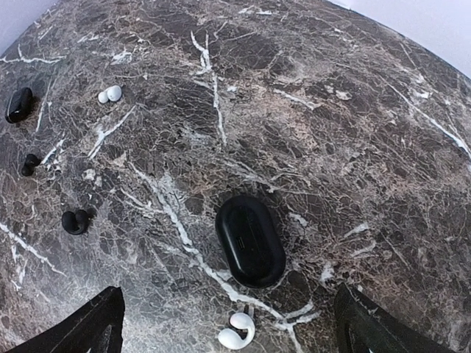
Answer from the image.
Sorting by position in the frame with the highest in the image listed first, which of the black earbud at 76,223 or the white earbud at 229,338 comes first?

the black earbud

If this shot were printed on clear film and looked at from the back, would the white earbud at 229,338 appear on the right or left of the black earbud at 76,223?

left

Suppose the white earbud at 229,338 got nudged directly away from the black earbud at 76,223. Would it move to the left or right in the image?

right

